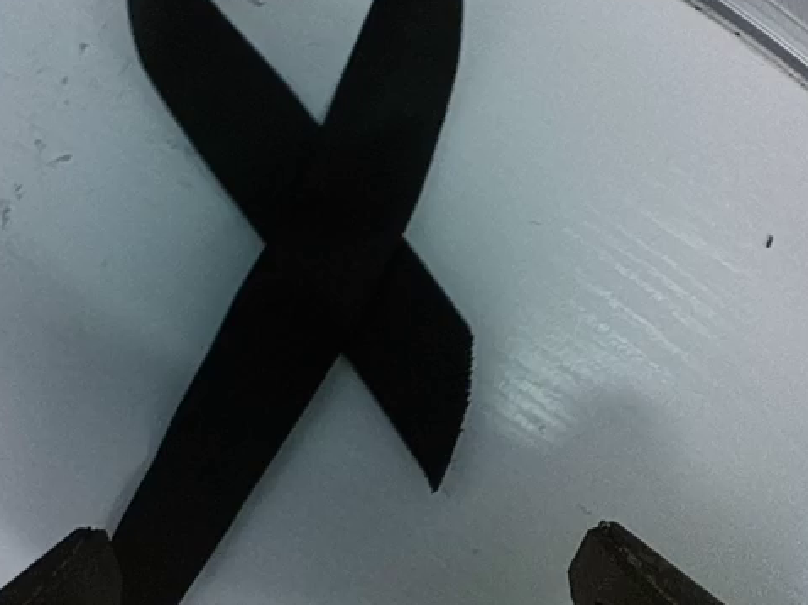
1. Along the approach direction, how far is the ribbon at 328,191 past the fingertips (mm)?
58mm.
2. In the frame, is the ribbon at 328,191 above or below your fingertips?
Above.
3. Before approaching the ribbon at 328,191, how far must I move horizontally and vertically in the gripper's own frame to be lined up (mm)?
Left by 6mm, up by 48mm.
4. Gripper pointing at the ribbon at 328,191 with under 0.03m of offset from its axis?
No.
